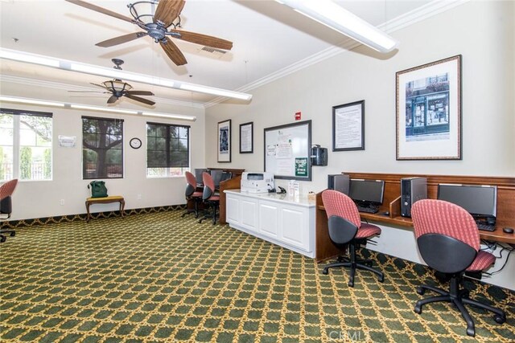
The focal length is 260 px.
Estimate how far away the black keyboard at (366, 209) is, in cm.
318.0
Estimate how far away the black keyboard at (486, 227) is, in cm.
227.9
